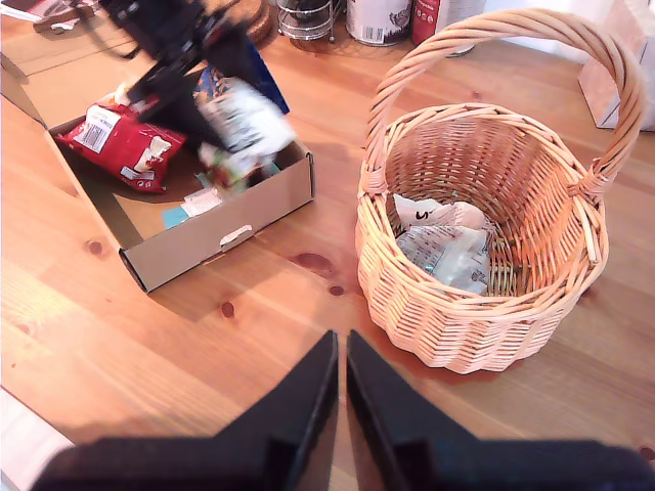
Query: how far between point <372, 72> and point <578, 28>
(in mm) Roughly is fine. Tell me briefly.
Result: Looks like 466 mm.
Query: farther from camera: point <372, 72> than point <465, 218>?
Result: yes
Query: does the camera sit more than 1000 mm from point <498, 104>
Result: no
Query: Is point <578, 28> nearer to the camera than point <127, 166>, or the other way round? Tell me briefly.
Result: Point <578, 28>, I think.
